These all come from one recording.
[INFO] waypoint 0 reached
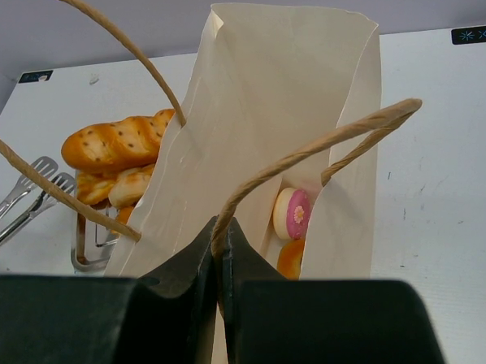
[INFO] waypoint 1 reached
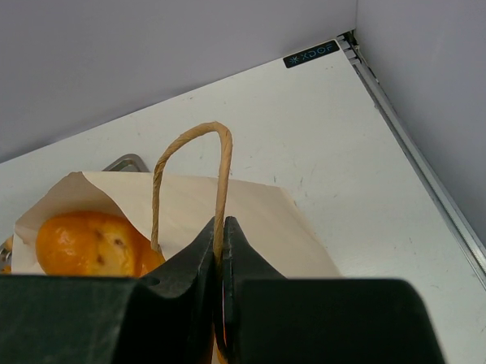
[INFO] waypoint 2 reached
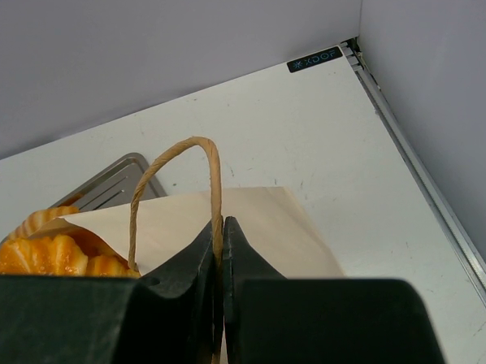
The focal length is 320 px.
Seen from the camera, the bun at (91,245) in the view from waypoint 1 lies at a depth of 264 millimeters.
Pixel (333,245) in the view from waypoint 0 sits 162 millimeters from the camera.
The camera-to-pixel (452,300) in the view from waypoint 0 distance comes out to 369 millimeters.
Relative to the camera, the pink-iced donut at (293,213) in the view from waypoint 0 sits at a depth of 393 millimeters.
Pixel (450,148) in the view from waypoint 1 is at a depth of 452 millimeters.
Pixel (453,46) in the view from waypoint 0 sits 512 millimeters from the camera.
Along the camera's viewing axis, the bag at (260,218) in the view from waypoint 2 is 523 millimeters out.
